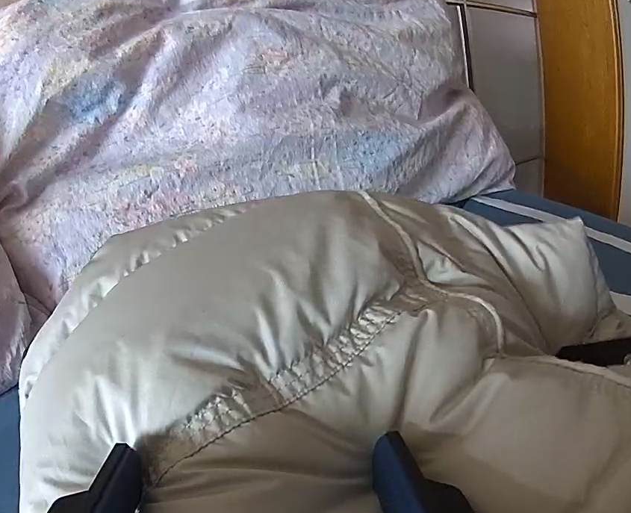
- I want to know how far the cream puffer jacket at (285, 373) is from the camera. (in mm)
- 119 mm.
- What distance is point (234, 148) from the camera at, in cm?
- 36.7 cm.
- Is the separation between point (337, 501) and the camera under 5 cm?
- Nope.
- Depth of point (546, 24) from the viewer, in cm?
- 124.0 cm.
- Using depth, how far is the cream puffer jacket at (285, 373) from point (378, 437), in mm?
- 30 mm.
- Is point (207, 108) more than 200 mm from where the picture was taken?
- Yep.
